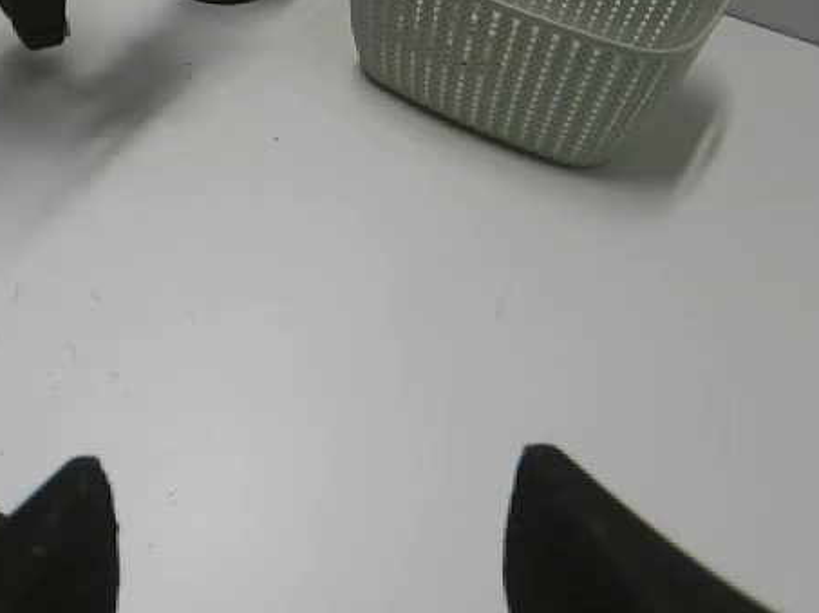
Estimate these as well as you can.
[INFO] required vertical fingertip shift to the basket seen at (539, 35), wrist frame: up by 2.5 centimeters
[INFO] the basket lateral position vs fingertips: right by 12.1 centimeters
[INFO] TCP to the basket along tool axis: 37.4 centimeters
